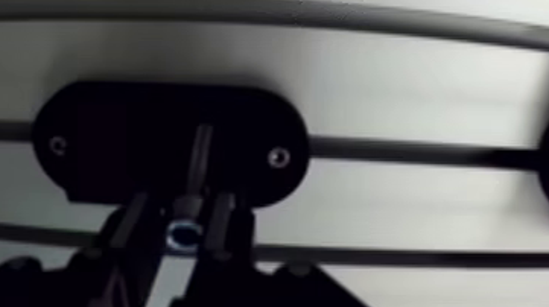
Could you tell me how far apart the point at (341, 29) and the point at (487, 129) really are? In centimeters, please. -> 7.0 cm.
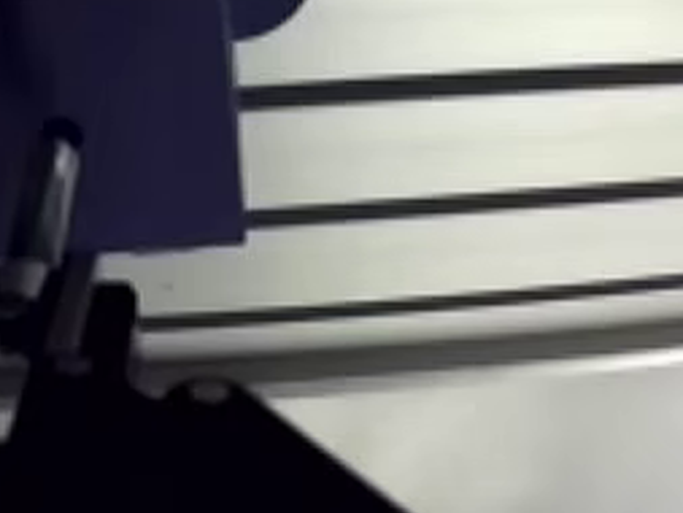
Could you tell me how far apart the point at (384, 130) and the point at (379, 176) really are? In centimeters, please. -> 1.8 cm.
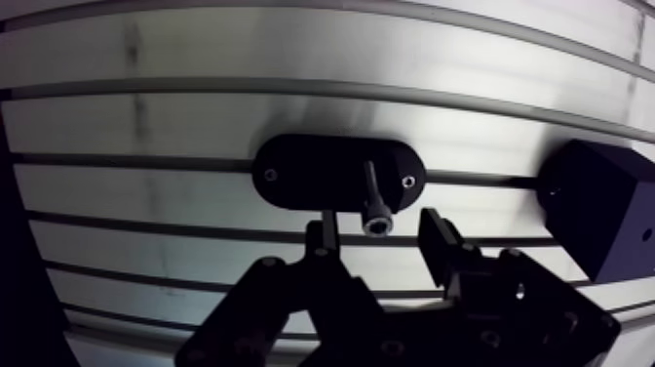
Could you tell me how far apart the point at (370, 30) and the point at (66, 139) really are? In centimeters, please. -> 20.8 cm.
